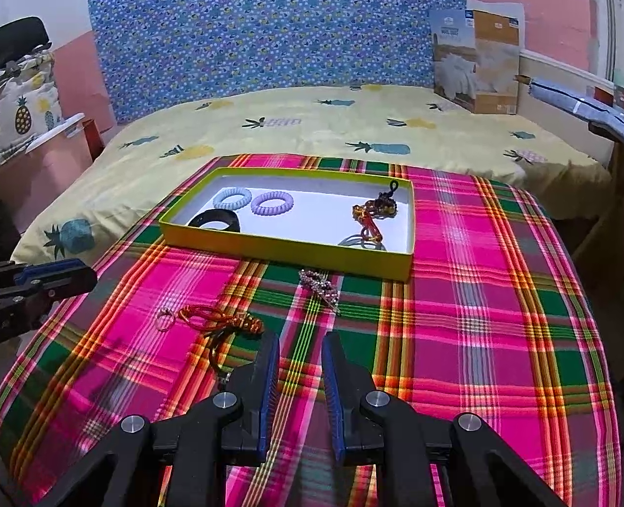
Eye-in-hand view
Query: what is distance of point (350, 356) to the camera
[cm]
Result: 21.9cm
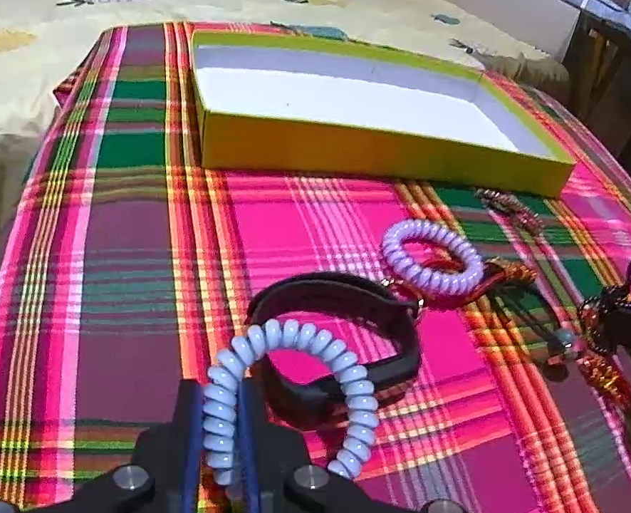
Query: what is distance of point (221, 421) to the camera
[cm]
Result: 10.8cm
